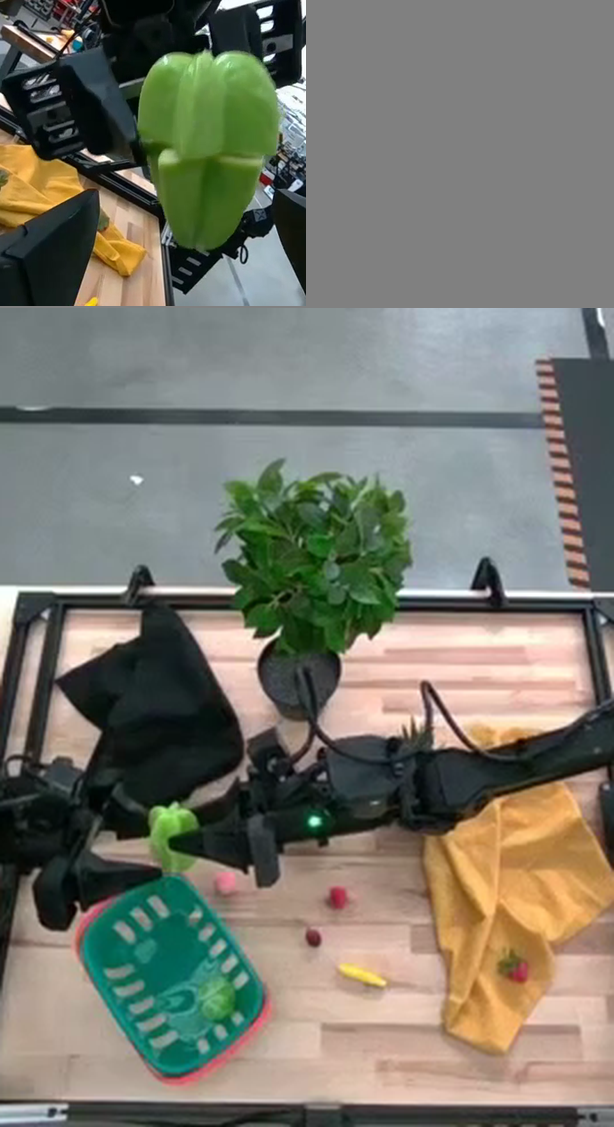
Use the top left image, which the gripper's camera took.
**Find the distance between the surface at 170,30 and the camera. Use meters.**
0.172 m

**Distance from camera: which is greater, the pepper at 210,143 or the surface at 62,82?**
the surface at 62,82

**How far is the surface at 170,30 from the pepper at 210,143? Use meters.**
0.113 m

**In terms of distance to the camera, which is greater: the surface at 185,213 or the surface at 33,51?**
the surface at 33,51

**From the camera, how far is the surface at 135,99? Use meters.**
0.164 m

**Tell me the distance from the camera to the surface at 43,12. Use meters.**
4.795 m

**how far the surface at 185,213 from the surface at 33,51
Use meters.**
1.807 m

